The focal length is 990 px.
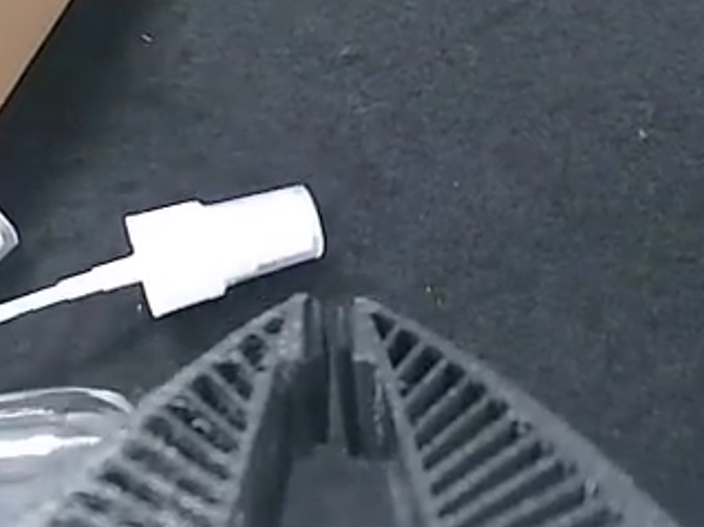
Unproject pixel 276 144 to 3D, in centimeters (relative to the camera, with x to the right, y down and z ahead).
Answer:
(-1.9, -3.1, 25.9)

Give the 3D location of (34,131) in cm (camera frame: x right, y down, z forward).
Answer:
(-8.3, -3.5, 26.8)

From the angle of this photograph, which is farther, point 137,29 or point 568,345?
point 137,29

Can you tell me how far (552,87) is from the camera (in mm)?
263

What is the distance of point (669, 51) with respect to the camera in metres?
0.266

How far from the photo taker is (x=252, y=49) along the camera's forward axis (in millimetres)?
279

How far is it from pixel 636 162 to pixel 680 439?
0.075 metres

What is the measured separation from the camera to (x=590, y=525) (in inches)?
3.67

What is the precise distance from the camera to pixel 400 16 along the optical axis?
11.14 inches

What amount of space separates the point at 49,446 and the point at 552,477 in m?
0.137

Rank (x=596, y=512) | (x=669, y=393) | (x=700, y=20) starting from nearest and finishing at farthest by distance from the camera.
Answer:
(x=596, y=512) → (x=669, y=393) → (x=700, y=20)

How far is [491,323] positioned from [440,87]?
0.246 ft

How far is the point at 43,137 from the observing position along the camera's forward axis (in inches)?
10.47

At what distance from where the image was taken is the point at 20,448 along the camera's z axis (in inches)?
8.27

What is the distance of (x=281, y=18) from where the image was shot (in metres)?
0.286

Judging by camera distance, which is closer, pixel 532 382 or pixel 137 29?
pixel 532 382

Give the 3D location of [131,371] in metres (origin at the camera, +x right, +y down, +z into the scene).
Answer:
(-0.048, 0.023, 0.224)

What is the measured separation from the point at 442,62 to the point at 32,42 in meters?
0.113

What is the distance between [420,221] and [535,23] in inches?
3.06

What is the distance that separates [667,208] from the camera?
0.237 meters

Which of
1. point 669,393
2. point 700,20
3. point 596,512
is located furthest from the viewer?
point 700,20

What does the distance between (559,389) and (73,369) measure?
106 mm

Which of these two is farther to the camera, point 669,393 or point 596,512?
point 669,393
